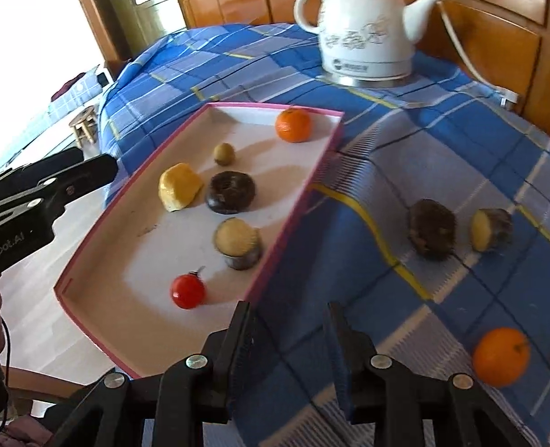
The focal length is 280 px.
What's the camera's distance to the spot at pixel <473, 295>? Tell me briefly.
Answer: About 0.167 m.
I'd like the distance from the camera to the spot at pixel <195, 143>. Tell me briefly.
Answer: Somewhere near 0.334 m.
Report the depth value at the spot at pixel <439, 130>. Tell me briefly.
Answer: 0.273 m.
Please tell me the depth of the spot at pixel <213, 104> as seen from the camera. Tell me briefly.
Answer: Depth: 0.343 m.
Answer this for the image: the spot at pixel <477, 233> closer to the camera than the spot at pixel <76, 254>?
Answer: Yes
